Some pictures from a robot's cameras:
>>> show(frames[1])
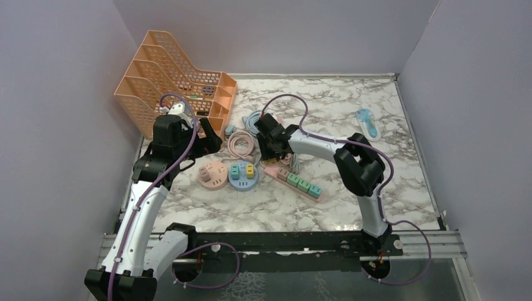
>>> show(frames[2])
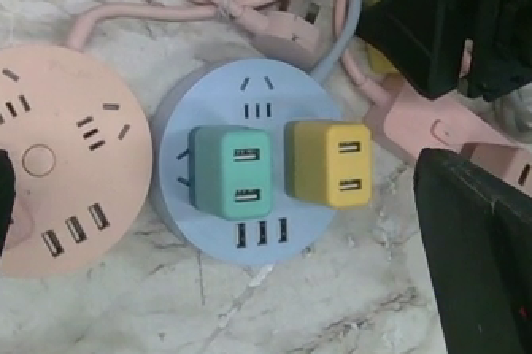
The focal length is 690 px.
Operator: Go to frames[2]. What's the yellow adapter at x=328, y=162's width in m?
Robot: 0.044 m, roughly.
